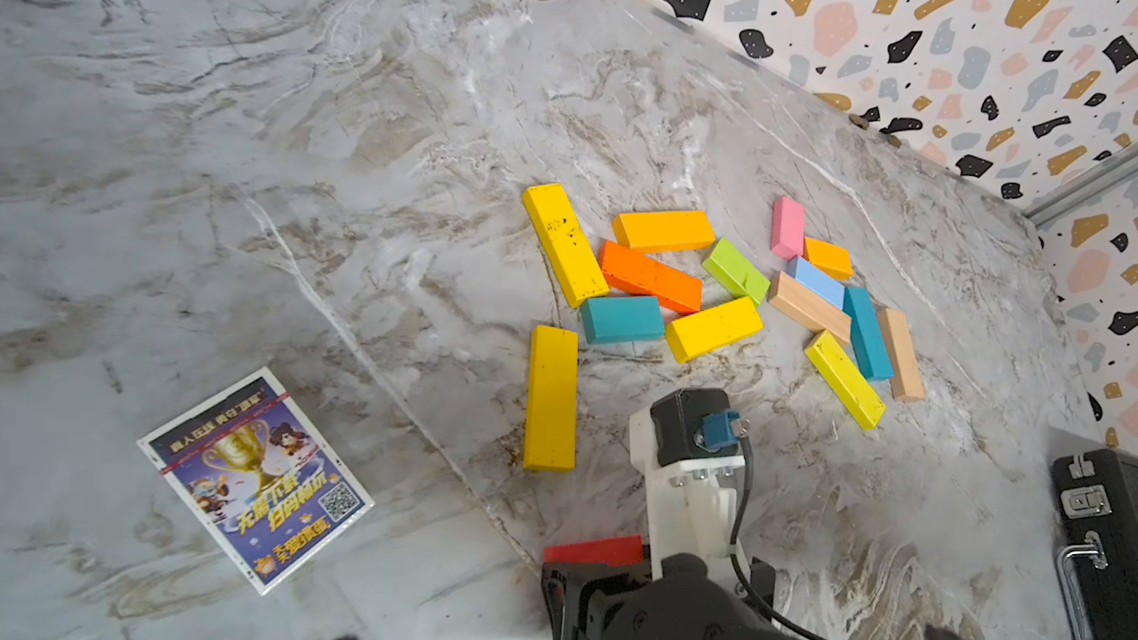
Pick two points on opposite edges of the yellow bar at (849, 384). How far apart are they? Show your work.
Physical span ~ 9.2 cm
Opposite edges: (815, 339), (878, 422)
Span in pixels = sqrt((878 - 815)**2 + (422 - 339)**2) = 104 px
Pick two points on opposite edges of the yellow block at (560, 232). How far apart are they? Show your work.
Physical span ~ 8.8 cm
Opposite edges: (540, 186), (589, 297)
Span in pixels = sqrt((589 - 540)**2 + (297 - 186)**2) = 121 px
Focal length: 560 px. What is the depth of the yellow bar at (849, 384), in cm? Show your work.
Distance from the camera = focal length * physical span / span in pixels = 560 * 9.2 / 104 = 49.5 cm
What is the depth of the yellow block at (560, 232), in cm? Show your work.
Distance from the camera = focal length * physical span / span in pixels = 560 * 8.8 / 121 = 40.7 cm
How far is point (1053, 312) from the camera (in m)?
0.77
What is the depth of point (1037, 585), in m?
0.56
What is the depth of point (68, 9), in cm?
32.0
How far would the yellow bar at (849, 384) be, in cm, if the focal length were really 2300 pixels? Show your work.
Distance from the camera = focal length * physical span / span in pixels = 2300 * 9.2 / 104 = 203.5 cm
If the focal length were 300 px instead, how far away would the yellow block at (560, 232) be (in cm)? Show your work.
Distance from the camera = focal length * physical span / span in pixels = 300 * 8.8 / 121 = 21.8 cm
